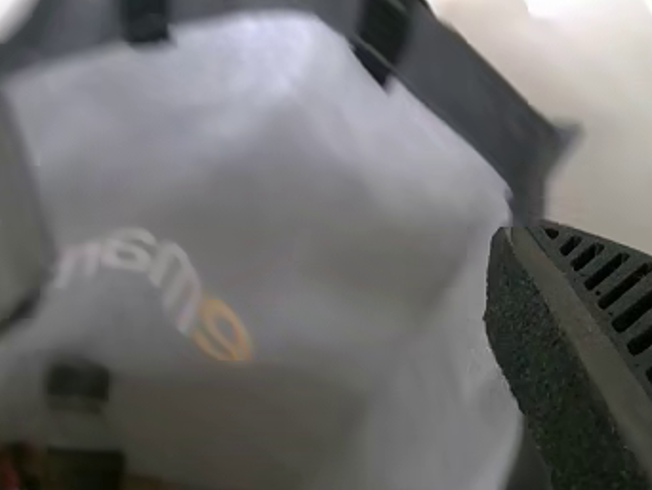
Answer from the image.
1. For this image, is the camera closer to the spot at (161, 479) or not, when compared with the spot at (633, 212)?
no
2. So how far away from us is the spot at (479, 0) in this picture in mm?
386 mm
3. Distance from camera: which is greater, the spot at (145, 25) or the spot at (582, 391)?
the spot at (145, 25)
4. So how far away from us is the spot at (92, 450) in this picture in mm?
506 mm
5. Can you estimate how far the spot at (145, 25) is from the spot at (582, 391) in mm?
244 mm
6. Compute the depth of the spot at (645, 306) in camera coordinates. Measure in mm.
93 mm
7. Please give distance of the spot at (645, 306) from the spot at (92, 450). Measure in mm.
476 mm
